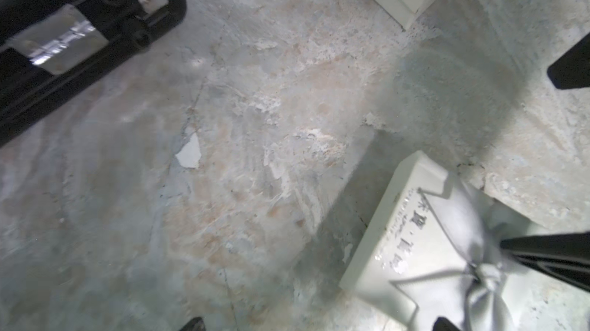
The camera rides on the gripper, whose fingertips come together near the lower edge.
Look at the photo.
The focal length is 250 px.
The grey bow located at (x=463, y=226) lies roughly 8cm from the fingertips.
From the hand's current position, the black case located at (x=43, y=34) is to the left.
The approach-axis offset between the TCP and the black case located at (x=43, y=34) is 8cm.
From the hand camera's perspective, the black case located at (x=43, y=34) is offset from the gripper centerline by 9cm up.
